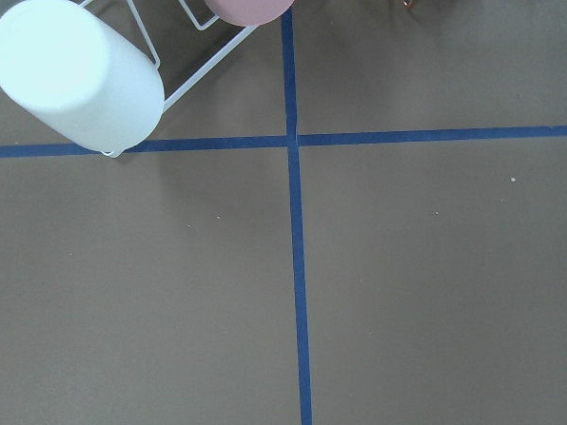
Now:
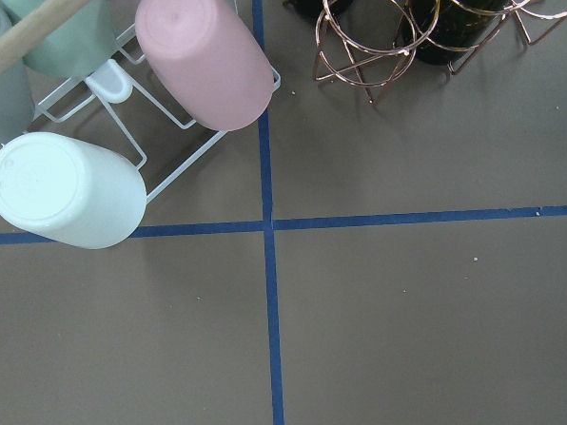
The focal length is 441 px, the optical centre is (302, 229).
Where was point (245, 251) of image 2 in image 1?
[268, 168]
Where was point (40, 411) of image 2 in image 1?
[54, 333]
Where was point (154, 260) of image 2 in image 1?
[170, 177]
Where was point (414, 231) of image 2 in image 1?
[448, 149]
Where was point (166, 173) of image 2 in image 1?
[180, 80]
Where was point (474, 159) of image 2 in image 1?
[515, 71]
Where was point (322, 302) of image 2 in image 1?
[348, 224]
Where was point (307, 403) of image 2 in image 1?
[332, 327]
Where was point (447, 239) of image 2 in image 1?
[484, 158]
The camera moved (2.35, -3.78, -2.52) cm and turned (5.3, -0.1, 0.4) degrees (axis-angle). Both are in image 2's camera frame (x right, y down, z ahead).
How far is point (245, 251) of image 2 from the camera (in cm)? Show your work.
In image 1: (268, 168)
Lens distortion: small
Corrected for the turn = (268, 168) rotated by (-5.3, 0.1, -0.4) degrees = (269, 209)
Shift in y = 209 - 251 = -42 px
Pixels from centre = 209 - 229 = -20 px
Depth = (focal length * move down - pixels from centre * move ahead) / shift = (441 * (-3.78) - (-20) * (-2.52)) / (-42) = (-1666.98 - 50.4) / (-42) = -1717.38 / (-42) = 40.9 cm
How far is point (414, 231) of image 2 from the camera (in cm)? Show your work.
In image 1: (448, 149)
Lens distortion: small
Corrected for the turn = (448, 149) rotated by (-5.3, 0.1, -0.4) degrees = (447, 190)
Shift in y = 190 - 231 = -41 px
Pixels from centre = 190 - 229 = -39 px
Depth = (focal length * move down - pixels from centre * move ahead) / shift = (441 * (-3.78) - (-39) * (-2.52)) / (-41) = (-1666.98 - 98.28) / (-41) = -1765.26 / (-41) = 43.1 cm
